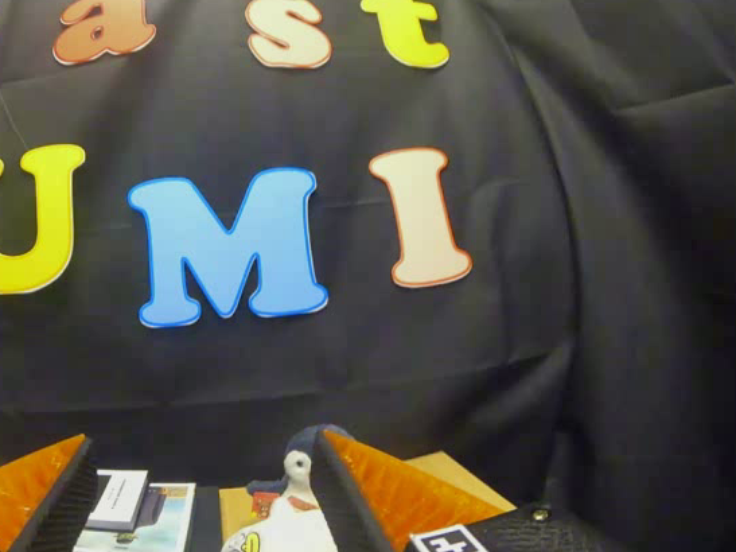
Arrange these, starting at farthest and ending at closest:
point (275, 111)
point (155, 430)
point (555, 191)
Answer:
point (555, 191)
point (275, 111)
point (155, 430)

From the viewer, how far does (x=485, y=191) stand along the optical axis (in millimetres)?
891

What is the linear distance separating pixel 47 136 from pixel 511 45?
42.91 inches

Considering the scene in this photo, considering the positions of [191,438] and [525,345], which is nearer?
[191,438]

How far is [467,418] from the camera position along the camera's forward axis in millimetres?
863

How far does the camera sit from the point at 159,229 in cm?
71.5

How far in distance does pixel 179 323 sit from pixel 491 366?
2.023 feet

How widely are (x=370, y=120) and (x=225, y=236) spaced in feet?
1.310

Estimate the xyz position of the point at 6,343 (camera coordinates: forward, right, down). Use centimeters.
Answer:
(60.2, -64.8, 15.5)

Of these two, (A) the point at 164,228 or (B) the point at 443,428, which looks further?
(B) the point at 443,428

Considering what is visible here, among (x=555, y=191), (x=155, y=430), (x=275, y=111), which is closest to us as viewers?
(x=155, y=430)

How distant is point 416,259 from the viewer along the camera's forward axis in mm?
853

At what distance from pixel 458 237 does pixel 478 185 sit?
13.6 centimetres

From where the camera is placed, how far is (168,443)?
70.8 cm

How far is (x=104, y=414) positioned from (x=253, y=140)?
660 millimetres

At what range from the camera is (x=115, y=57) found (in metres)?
0.695

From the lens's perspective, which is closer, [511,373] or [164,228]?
[164,228]

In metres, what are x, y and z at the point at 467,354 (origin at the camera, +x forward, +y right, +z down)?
(0.864, 0.207, 0.175)

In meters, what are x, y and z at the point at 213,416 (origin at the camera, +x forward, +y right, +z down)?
(0.737, -0.267, 0.300)

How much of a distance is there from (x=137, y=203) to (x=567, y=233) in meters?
0.865

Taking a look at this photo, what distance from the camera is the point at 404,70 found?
0.887 m

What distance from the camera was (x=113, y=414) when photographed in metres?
0.674

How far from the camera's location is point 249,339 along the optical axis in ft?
2.502
